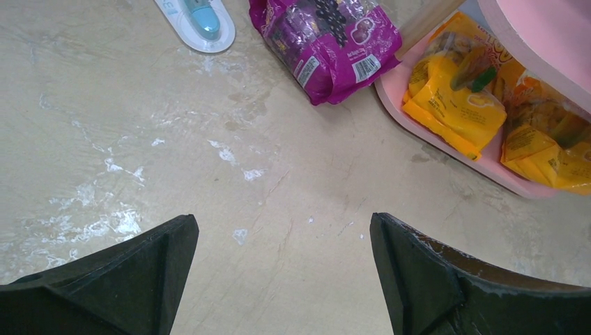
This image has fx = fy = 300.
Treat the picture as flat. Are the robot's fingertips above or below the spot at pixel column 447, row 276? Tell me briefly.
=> The robot's fingertips appear above the spot at pixel column 447, row 276 in the picture.
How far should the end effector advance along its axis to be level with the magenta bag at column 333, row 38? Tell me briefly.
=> Approx. 26.1cm.
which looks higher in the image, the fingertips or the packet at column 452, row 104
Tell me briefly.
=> The packet at column 452, row 104 is higher in the image.
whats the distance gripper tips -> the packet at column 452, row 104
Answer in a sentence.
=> The packet at column 452, row 104 is 33.6cm away.
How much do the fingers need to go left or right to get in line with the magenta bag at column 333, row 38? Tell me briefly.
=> Best guess: 4.6cm right.
